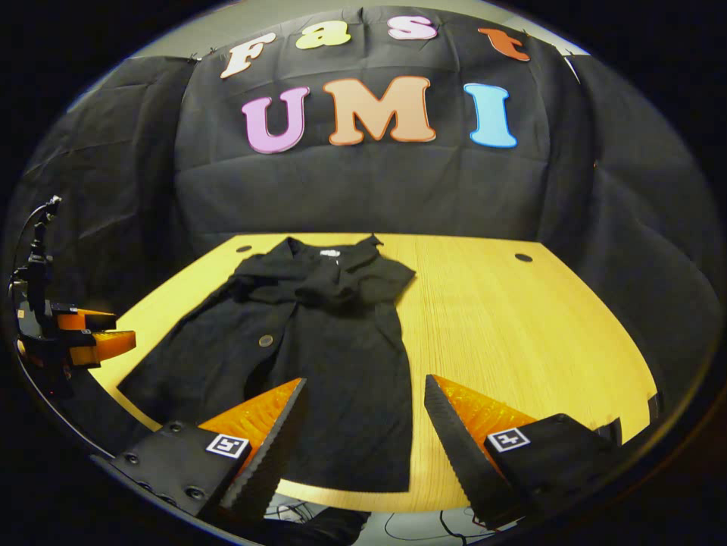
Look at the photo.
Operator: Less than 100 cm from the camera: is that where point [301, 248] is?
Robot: yep
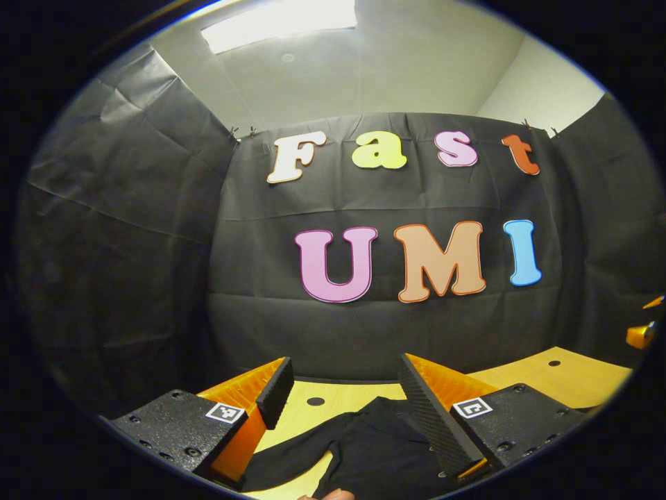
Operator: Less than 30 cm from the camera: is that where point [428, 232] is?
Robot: nope
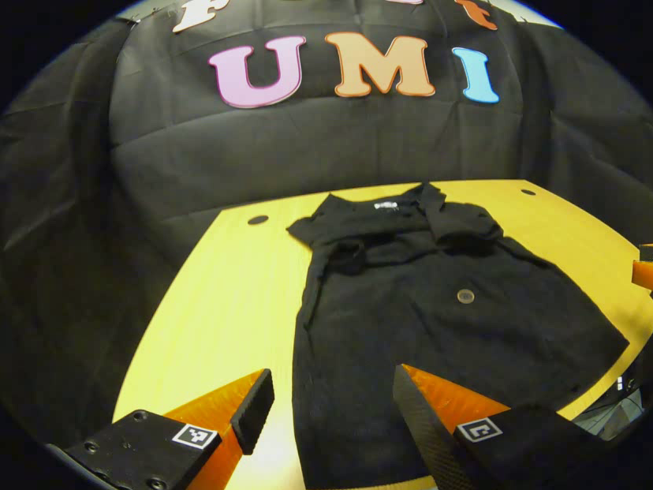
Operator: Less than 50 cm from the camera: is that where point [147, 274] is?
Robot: nope
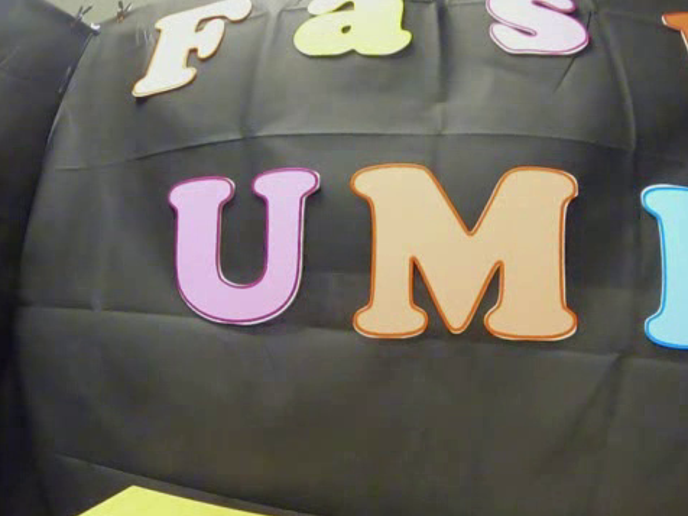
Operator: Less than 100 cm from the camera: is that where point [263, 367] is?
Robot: yep
